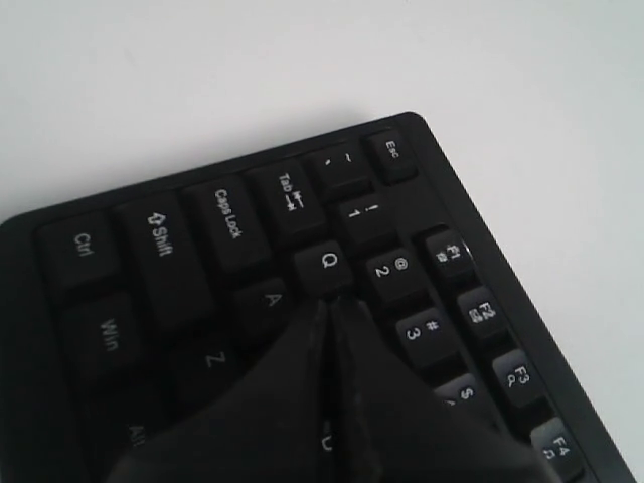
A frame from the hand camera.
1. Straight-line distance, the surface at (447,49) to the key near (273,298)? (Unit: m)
Around 0.143 m.
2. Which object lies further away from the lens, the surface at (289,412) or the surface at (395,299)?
That would be the surface at (395,299).
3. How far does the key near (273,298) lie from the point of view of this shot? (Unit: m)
Approximately 0.132 m.
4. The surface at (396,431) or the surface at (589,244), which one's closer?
the surface at (396,431)
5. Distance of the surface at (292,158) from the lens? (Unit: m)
Roughly 0.151 m from the viewpoint.
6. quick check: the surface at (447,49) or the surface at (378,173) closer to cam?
The surface at (378,173) is closer.
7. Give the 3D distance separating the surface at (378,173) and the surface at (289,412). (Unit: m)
roughly 0.102 m
